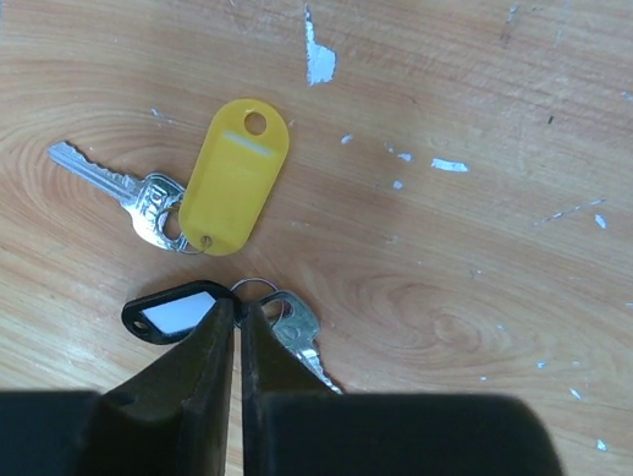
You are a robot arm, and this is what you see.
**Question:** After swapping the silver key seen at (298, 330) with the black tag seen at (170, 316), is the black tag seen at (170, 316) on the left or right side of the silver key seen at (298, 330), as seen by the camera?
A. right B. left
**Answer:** A. right

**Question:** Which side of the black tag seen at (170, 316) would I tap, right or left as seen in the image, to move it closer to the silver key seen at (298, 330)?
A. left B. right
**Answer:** A. left

